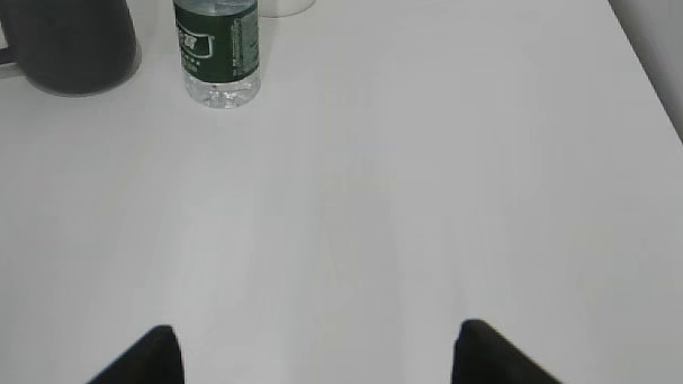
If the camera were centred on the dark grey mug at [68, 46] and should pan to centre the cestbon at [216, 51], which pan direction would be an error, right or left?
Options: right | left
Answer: left
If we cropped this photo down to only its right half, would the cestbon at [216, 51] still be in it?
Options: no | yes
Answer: no
